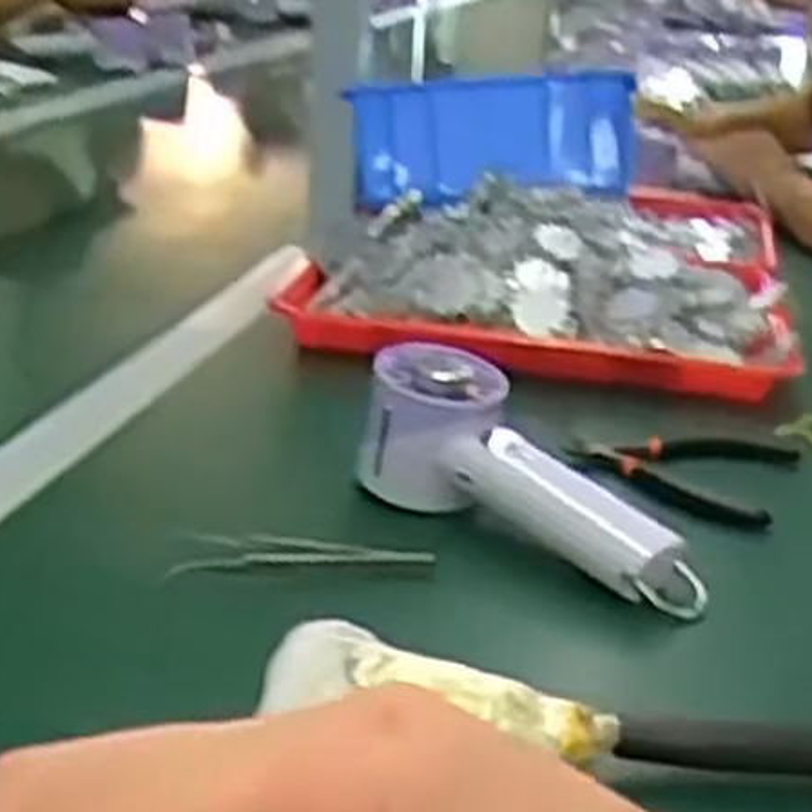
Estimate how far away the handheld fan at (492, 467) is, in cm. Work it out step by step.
Opposite edges: (357, 453), (708, 595)
Real span ~ 17.4 cm
Apparent span = sqrt((708 - 357)**2 + (595 - 453)**2) = 379 px
Focal length ~ 1410 px
Depth = focal length * real span / apparent span = 1410 * 17.4 / 379 = 64.7 cm
